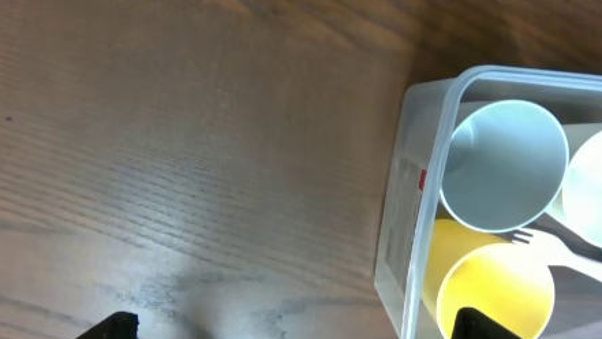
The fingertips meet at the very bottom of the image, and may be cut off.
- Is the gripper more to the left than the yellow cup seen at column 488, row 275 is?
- Yes
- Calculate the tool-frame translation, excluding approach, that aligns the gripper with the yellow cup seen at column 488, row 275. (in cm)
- Right by 12.5 centimeters, then down by 10.3 centimeters
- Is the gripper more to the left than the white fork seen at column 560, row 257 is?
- Yes
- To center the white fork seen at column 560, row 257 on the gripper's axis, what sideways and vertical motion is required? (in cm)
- Right by 22.5 centimeters, then down by 14.7 centimeters
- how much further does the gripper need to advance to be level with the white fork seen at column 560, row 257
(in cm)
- 22.4 centimeters
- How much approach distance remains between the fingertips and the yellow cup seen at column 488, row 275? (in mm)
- 148 millimeters
